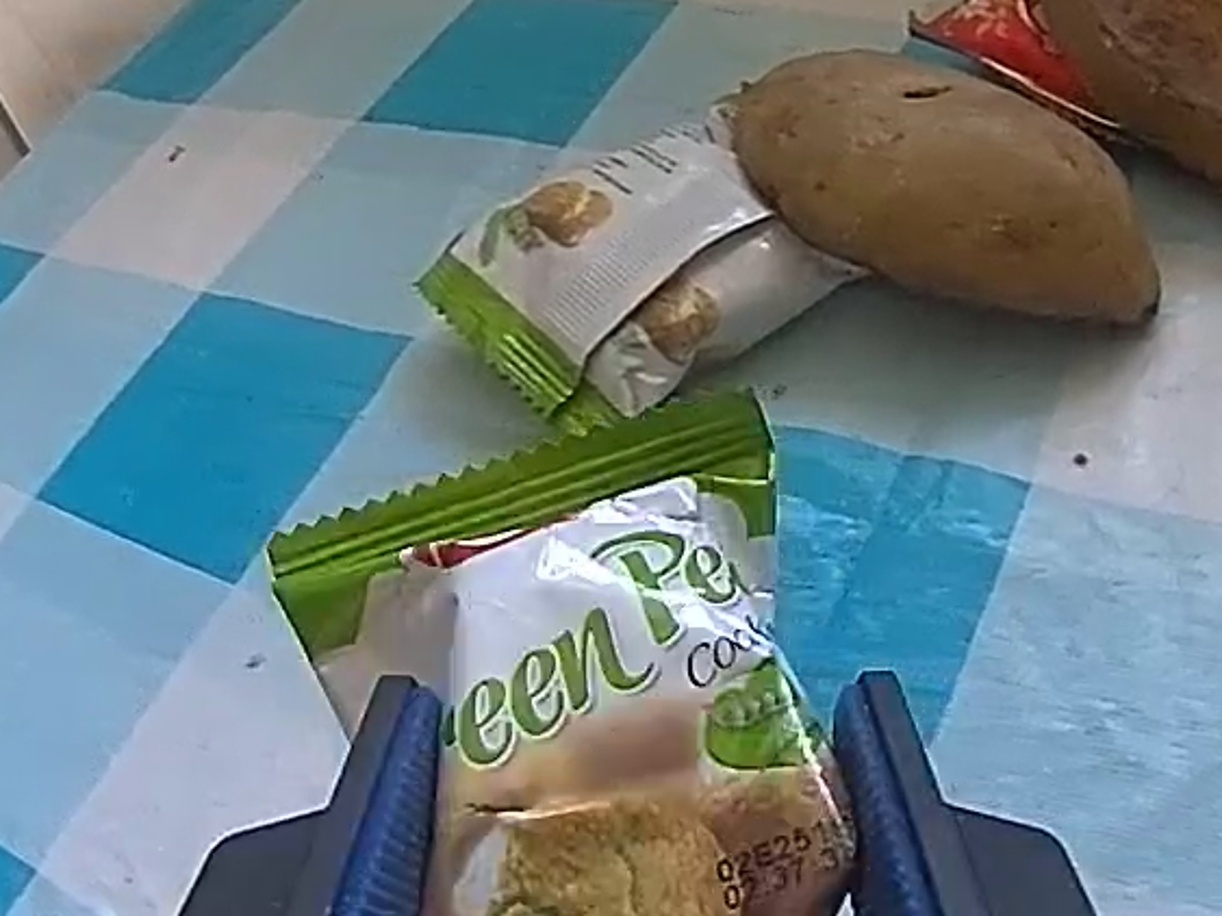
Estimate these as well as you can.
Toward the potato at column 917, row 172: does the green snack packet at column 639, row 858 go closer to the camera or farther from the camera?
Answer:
Farther.
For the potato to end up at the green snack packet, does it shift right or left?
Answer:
Left.
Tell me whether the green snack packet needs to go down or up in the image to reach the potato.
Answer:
Up.
